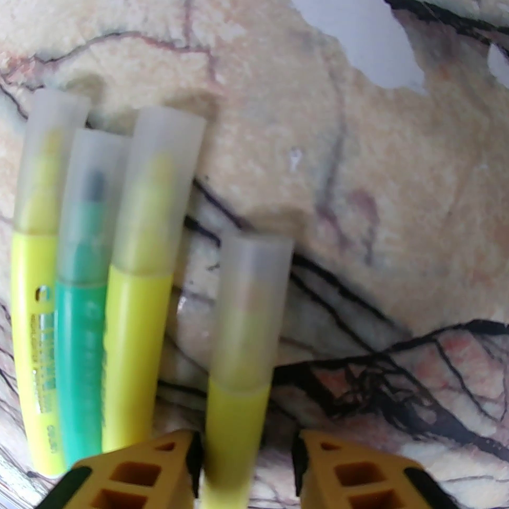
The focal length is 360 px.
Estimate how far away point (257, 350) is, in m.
0.071
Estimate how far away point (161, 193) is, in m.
0.071
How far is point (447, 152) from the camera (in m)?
0.073
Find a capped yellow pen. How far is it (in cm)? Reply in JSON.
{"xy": [238, 403], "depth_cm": 7.3}
